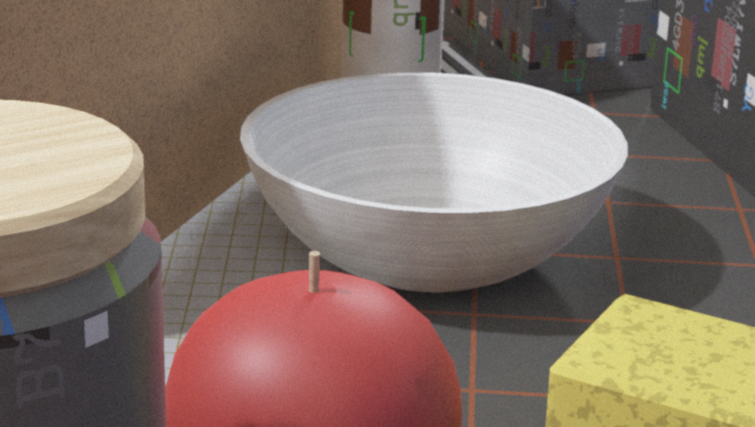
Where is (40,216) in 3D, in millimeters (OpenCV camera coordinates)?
(-60, 1, 286)

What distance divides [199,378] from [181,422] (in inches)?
0.48

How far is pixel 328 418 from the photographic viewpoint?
1.228ft

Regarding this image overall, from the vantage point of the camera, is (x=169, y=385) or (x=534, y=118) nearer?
(x=169, y=385)

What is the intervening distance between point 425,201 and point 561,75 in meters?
0.161

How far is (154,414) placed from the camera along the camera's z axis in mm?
323

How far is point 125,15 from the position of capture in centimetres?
53.5

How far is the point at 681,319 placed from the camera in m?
0.481

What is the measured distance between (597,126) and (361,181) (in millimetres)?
93

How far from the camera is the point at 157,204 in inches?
22.82

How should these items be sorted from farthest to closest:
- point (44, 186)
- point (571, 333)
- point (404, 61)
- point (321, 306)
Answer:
1. point (404, 61)
2. point (571, 333)
3. point (321, 306)
4. point (44, 186)

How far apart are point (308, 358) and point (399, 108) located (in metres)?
0.258

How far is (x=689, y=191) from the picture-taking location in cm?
65.1

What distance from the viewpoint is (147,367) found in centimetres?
31.5

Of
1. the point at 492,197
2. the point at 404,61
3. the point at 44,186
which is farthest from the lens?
the point at 404,61

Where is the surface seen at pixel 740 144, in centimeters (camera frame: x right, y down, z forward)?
(14.7, -2.8, 65.5)

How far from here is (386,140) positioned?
2.041ft

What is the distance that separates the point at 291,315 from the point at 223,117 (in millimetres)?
242

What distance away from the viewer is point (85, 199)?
29.2 cm

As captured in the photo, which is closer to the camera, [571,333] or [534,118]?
[571,333]

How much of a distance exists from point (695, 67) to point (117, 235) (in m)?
0.436

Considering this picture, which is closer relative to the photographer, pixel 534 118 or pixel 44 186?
pixel 44 186

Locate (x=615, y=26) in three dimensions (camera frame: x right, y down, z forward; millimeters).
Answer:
(110, -87, 747)
